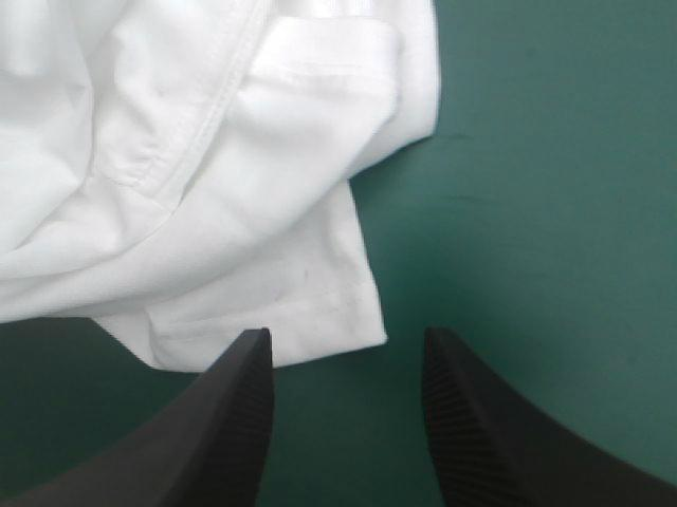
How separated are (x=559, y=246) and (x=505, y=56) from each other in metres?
0.069

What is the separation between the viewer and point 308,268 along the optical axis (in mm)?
187

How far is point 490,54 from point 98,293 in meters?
0.158

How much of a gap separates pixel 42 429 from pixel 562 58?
0.236 meters

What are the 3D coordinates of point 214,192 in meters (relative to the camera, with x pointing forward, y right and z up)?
(0.171, -0.040, 0.012)

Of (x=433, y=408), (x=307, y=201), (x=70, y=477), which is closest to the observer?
(x=70, y=477)

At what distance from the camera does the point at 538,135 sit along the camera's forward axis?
7.15 inches

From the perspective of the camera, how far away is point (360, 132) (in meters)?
0.166

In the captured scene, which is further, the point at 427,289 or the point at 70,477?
the point at 427,289

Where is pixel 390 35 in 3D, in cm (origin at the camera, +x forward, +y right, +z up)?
(17.5, 1.8, 6.5)

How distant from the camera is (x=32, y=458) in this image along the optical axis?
0.664 ft

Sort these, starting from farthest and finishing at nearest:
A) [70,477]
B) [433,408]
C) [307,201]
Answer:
[307,201], [433,408], [70,477]

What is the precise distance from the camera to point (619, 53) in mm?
180

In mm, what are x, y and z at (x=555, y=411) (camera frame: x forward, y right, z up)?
(173, 72, -60)

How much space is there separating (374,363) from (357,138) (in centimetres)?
7.9

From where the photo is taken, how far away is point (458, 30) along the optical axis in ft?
0.622

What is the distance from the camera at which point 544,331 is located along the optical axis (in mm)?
176

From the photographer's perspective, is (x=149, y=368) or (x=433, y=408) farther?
(x=149, y=368)

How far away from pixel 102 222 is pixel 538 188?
14.9 cm

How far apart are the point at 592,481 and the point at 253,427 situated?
61mm

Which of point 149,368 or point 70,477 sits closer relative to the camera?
point 70,477

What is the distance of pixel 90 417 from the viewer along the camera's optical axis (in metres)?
0.200

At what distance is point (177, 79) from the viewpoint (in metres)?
0.181
